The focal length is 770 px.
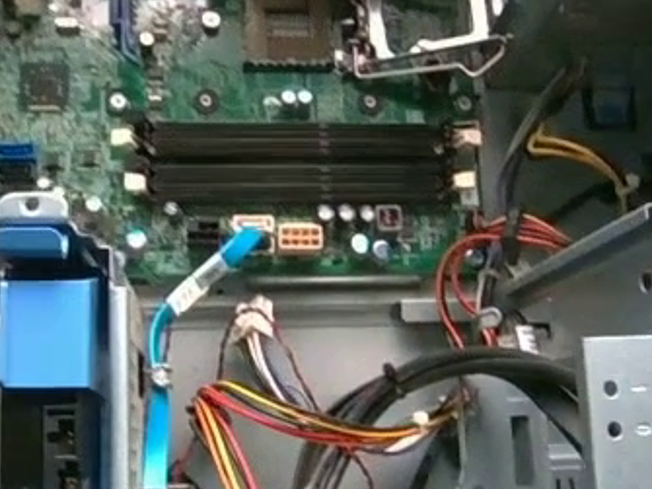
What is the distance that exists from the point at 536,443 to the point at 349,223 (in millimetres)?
123

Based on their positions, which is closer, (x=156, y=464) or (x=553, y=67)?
(x=156, y=464)

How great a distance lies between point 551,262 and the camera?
11.06 inches

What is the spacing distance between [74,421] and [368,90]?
0.765 feet

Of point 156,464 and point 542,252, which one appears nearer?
point 156,464

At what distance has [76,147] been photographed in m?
0.341

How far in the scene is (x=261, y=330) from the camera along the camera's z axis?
1.072 ft

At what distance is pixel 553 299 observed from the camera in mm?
294

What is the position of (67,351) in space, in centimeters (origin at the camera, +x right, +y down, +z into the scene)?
(-6.3, 2.6, 18.3)

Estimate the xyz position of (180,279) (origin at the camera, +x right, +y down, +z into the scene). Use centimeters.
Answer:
(-6.5, 1.6, 33.7)

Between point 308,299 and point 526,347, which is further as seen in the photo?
point 308,299

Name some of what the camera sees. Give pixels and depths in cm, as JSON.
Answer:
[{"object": "disk", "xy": [63, 464], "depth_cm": 18.0}]

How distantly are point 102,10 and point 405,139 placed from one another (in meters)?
0.152

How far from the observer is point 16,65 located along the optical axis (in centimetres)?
34.7

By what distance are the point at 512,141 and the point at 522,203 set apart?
30 millimetres

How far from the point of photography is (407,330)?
1.164 ft

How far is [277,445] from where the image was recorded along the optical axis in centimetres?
33.4

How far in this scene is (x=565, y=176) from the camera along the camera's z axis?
0.382m
